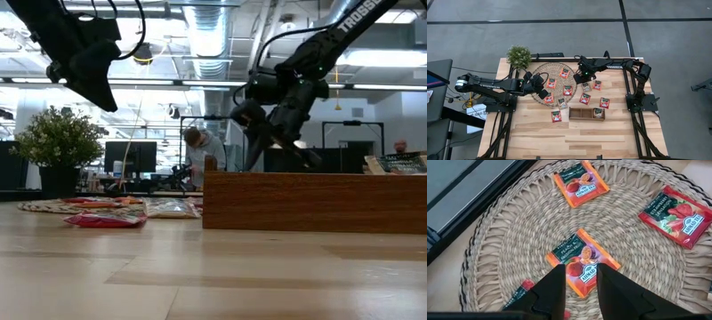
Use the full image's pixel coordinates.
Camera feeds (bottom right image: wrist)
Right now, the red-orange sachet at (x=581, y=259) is 15.5 cm from the gripper tips.
